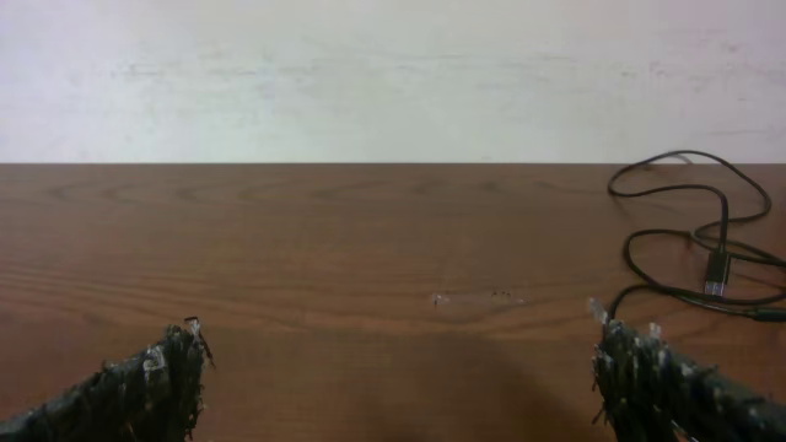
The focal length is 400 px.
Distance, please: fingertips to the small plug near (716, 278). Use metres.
0.41
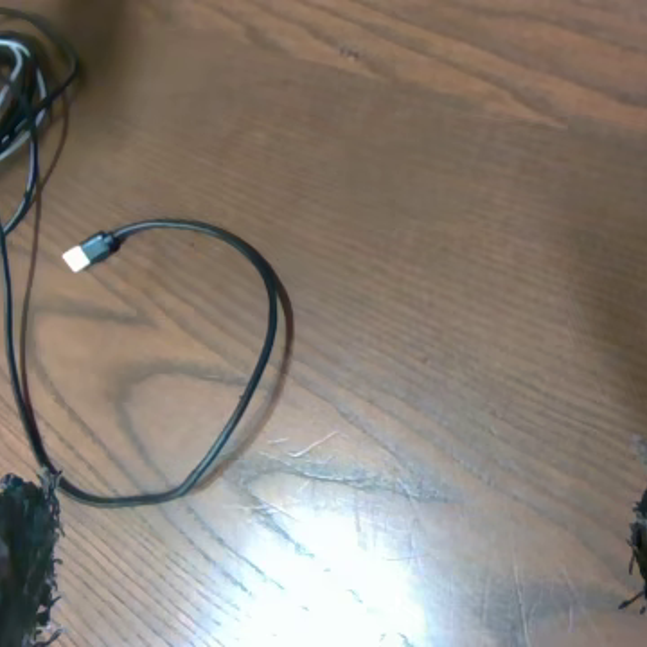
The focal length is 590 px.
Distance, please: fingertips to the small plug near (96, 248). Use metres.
0.32
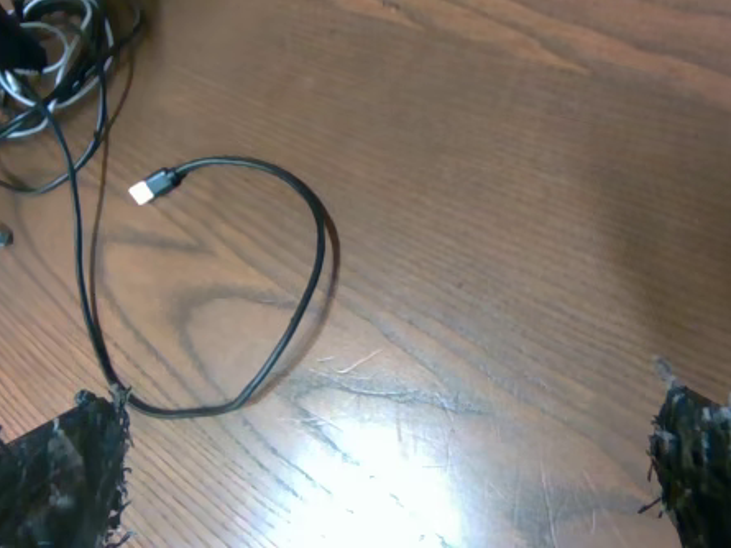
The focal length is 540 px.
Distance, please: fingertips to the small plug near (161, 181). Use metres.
0.32
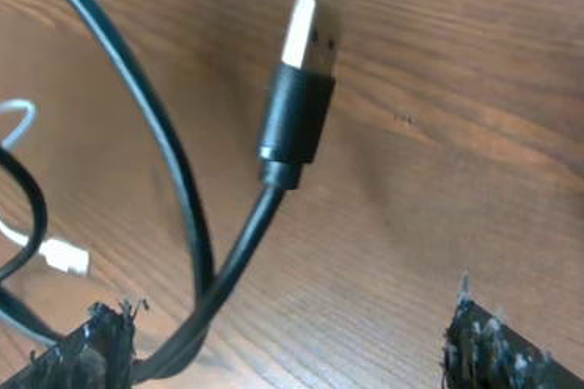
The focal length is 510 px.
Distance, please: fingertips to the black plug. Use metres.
0.08
